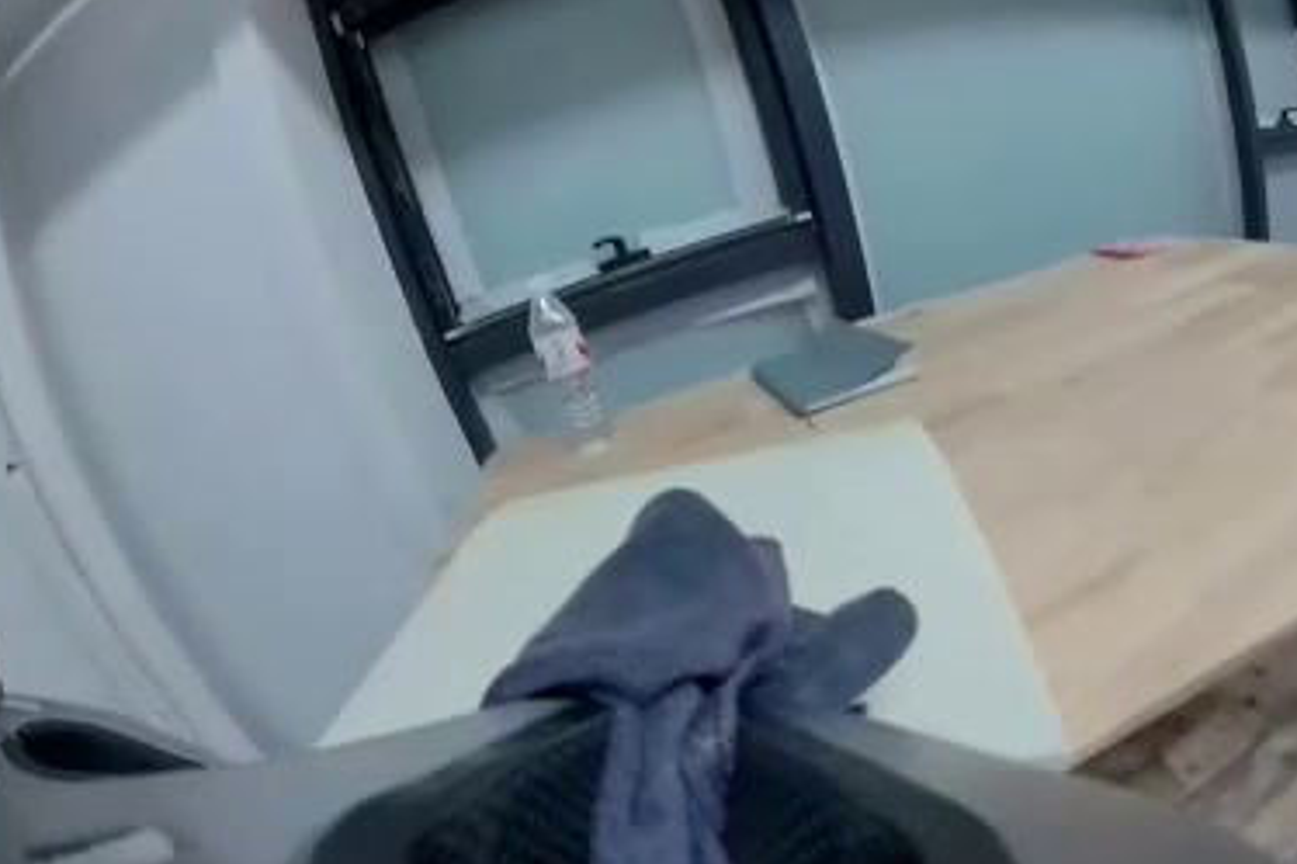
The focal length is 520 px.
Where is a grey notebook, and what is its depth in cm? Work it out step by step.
Location: (837, 366)
Endpoints: (766, 389), (900, 341)
Size in the image = sqrt((900 - 766)^2 + (389 - 341)^2) = 142 px
Physical size: about 17.1 cm
Depth = focal length * physical size / size in the image = 520 * 17.1 / 142 = 62.6 cm
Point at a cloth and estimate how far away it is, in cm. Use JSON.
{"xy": [684, 633], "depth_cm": 10.8}
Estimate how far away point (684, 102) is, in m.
1.056
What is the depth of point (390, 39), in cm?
92.3
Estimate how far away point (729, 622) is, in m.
0.111
